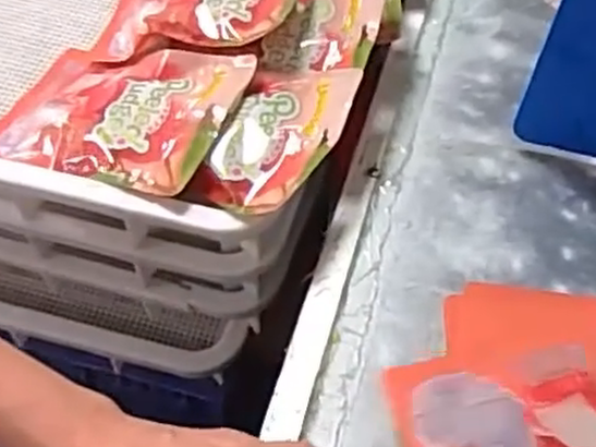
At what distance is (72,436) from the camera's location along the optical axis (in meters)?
0.376

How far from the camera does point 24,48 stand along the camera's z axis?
2.551 feet

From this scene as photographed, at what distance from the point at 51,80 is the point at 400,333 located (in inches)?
15.91

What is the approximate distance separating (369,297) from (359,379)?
0.070 metres

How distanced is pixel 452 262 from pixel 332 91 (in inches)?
6.61

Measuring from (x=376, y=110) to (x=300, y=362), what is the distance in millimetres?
260

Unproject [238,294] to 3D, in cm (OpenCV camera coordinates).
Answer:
(-5.2, 6.3, 70.0)

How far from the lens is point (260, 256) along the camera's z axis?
65.6cm

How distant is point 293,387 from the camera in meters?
0.559

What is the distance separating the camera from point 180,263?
653 mm

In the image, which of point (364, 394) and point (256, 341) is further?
point (256, 341)

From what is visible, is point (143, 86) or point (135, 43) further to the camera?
point (135, 43)

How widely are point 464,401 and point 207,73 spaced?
34.8 cm

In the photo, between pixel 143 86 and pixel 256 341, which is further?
pixel 256 341

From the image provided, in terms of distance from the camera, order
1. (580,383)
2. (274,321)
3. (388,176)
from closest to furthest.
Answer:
1. (580,383)
2. (388,176)
3. (274,321)

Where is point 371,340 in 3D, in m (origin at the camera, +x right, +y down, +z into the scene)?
(0.054, 0.085, 0.577)

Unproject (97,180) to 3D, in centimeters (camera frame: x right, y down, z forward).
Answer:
(-15.5, -3.3, 61.5)

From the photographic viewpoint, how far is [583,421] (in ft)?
1.615

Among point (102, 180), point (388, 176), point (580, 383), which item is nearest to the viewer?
point (580, 383)

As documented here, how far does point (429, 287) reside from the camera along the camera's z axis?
1.984ft

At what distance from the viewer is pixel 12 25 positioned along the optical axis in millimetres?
797

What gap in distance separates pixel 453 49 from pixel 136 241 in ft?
1.205

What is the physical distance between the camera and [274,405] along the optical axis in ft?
1.790
